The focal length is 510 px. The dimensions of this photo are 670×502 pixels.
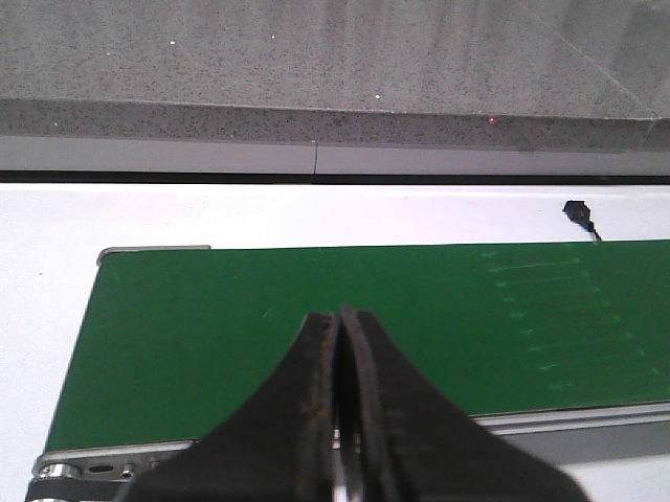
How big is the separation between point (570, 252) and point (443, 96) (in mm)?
239

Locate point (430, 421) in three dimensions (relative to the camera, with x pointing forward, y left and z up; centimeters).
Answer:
(7.1, -1.3, -2.7)

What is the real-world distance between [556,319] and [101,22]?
0.621m

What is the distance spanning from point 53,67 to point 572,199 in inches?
23.26

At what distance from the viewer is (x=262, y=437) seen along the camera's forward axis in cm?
6.6

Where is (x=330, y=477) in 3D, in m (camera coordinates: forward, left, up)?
(0.066, 0.001, -0.032)

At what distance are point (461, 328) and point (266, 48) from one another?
1.448 ft

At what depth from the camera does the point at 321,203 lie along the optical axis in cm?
56.1

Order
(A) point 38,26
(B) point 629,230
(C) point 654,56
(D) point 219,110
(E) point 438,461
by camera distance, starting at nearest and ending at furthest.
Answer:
(E) point 438,461 → (D) point 219,110 → (B) point 629,230 → (A) point 38,26 → (C) point 654,56

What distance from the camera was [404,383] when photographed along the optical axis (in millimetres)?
83

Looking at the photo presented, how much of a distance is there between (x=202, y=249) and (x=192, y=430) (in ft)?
0.472

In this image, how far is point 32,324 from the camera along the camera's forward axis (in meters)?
0.404

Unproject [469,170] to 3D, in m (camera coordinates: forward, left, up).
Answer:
(0.615, -0.160, 0.068)

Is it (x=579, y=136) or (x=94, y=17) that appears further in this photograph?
(x=94, y=17)

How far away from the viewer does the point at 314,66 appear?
23.98 inches

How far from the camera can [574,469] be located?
1.146ft

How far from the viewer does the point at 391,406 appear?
0.247 feet

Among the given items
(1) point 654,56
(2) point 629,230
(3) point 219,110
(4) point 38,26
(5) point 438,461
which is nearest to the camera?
(5) point 438,461

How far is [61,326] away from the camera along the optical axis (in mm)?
405

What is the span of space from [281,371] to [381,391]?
0.059ft

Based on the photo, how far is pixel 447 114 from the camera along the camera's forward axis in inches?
21.55

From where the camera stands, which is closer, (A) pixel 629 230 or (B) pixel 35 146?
(B) pixel 35 146

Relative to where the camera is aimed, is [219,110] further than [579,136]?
No
